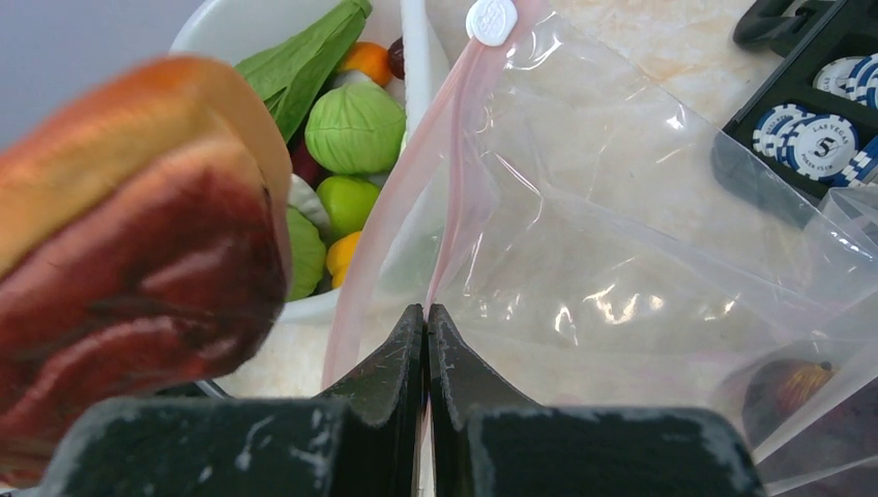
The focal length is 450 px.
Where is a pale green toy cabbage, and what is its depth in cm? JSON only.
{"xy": [355, 128], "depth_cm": 39.9}
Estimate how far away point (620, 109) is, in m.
0.38
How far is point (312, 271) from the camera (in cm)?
37.5
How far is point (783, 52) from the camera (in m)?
0.31
